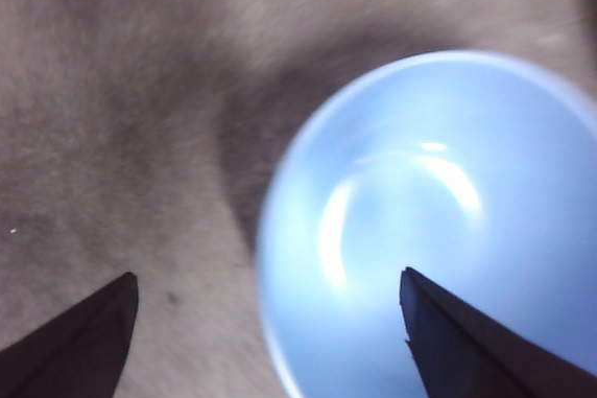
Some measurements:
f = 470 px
Operator question: is the blue bowl @ (430,232) on the right of the gripper? Return a boolean.
true
Tell me the along-axis distance from the gripper's tips to the blue bowl @ (430,232). Report lengths in centimeters. Answer in a sentence.
That'd be 6.1 cm.
